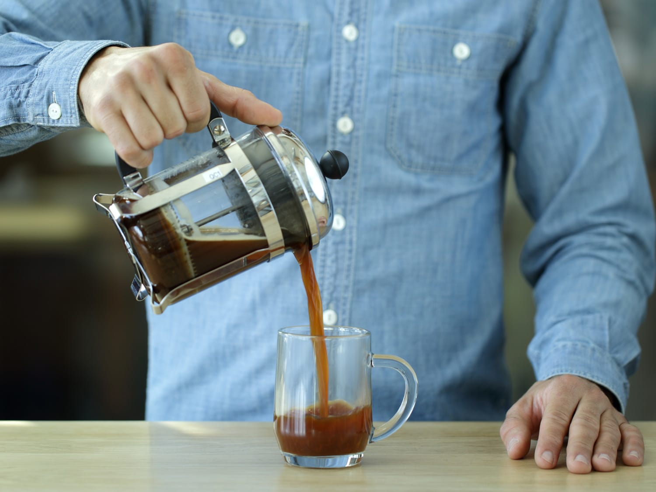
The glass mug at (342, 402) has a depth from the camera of 82.1 centimetres.
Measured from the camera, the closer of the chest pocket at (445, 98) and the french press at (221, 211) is the french press.
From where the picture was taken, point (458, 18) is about 117.1 centimetres away.
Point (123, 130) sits 83.2 centimetres from the camera.
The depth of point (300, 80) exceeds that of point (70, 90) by 25.1 centimetres.
